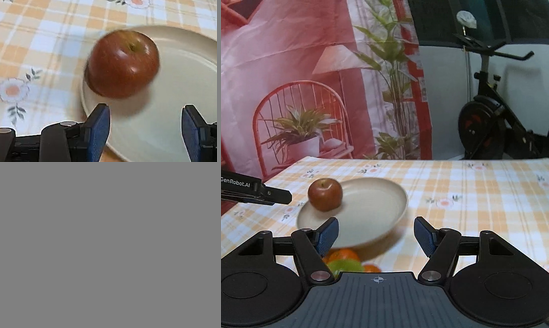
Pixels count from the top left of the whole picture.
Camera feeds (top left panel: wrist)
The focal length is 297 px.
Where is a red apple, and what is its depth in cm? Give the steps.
Position in the image: (123, 64)
Edges: (90, 51), (154, 78)
Span in pixels = √((154 - 90)² + (78 - 51)²) = 69 px
Real span ≈ 6.2 cm
Distance = focal length × real span / span in pixels = 297 × 6.2 / 69 = 26.7 cm
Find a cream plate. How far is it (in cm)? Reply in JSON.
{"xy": [210, 82], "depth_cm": 32.3}
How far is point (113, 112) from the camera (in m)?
0.265
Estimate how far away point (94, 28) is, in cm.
36.1
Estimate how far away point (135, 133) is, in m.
0.256
